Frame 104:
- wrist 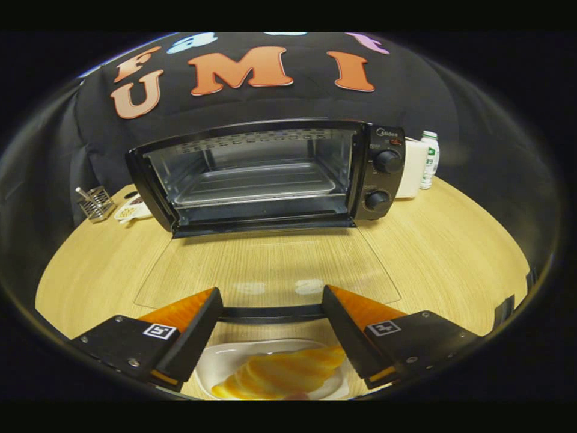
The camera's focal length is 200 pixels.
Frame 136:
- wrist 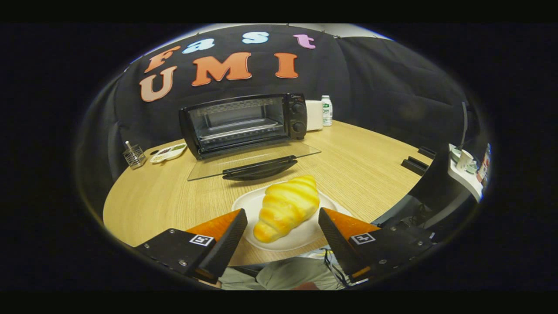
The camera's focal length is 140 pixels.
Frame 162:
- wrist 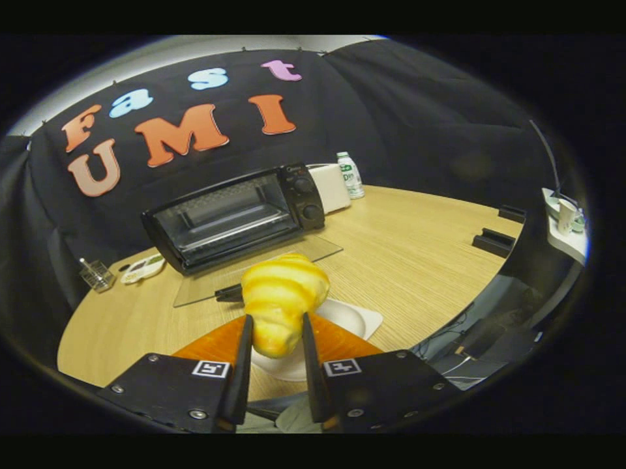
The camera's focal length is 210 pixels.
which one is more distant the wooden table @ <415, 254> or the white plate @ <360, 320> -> The wooden table.
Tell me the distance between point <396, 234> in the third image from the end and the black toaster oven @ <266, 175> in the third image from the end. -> 243 millimeters.
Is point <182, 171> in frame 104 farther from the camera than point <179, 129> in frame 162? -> No.
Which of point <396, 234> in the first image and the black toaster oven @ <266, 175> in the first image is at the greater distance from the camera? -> The black toaster oven @ <266, 175> in the first image.
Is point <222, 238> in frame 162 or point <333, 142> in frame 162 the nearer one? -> Point <222, 238> in frame 162.
